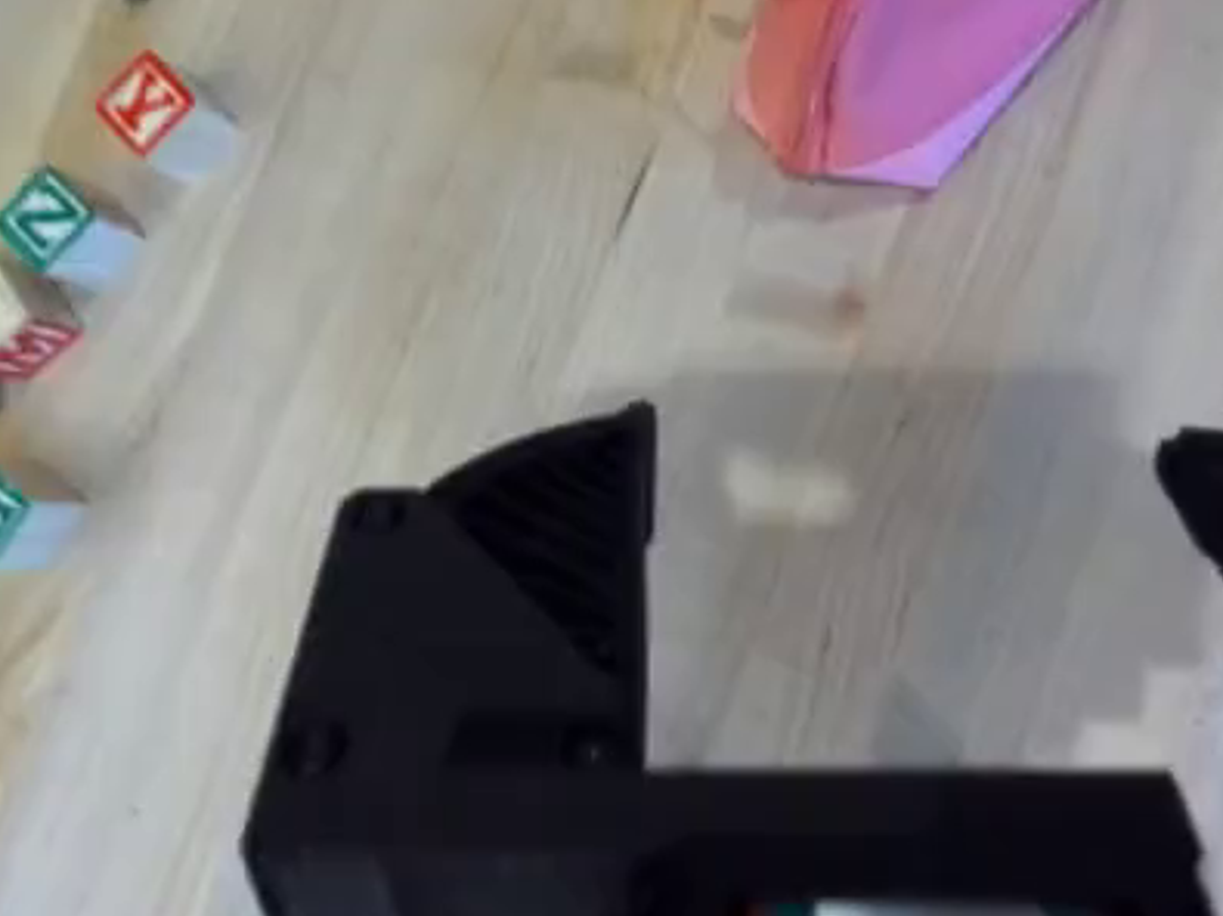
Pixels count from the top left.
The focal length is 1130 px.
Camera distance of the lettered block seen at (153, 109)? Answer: Approx. 39.5 cm.
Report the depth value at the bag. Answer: Approx. 31.9 cm.
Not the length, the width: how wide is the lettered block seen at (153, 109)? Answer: Approx. 2.9 cm.
